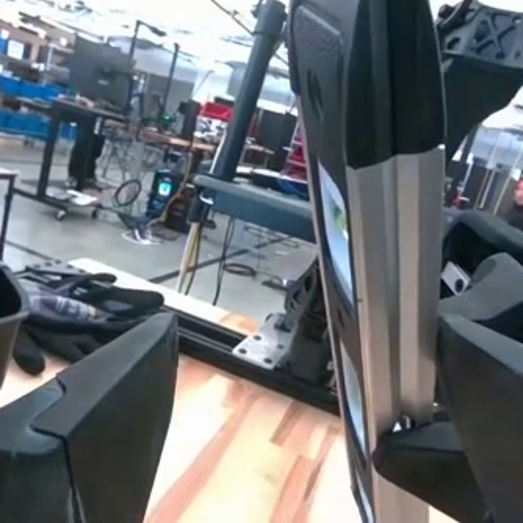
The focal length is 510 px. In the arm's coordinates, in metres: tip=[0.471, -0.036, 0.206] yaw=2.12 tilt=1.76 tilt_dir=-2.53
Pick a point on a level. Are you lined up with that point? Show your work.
Level: at (376, 273)
Where the gripper would land if lowered straight down: (308, 334)
Offset right in the picture ≈ 0.008 m
Offset up in the picture ≈ -0.005 m (measured in the arm's xy plane; from this camera angle, the point appears above the landing spot)
Picture right, in the arm's axes = (cos(yaw), sin(yaw)) = (cos(2.12), sin(2.12)) = (-0.522, 0.853)
Picture up, in the arm's axes = (-sin(yaw), cos(yaw)) = (-0.853, -0.522)
Move = offset right · picture right + offset up · picture up = 0.008 · (-0.522, 0.853) + (-0.005) · (-0.853, -0.522) = (0.000, 0.009) m
New position = tip + move = (0.471, -0.036) + (0.000, 0.009) = (0.471, -0.027) m
Length of the move = √(0.000² + 0.009²) = 0.009 m
Lined up (within 0.02 m)? 0.009 < 0.02, so yes
